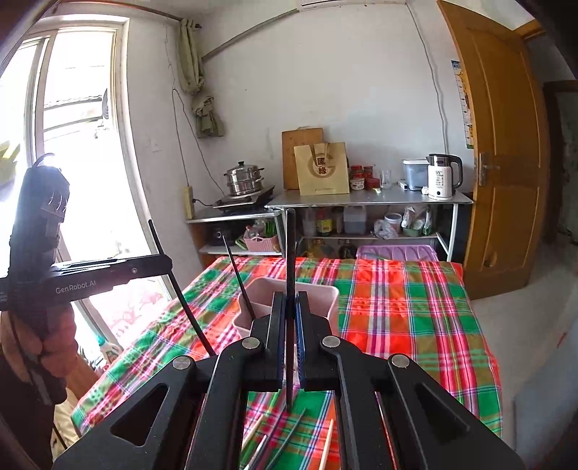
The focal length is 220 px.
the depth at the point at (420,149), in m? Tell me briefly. Close to 1.23 meters.
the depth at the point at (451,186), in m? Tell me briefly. Close to 0.90 meters.
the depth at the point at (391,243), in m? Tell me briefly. Close to 1.43 meters.
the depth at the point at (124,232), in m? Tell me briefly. Close to 1.35 meters.
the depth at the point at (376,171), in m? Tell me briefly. Close to 1.41 meters.
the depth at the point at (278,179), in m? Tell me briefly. Close to 1.67 meters.
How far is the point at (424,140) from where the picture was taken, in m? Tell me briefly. Close to 1.20 meters.
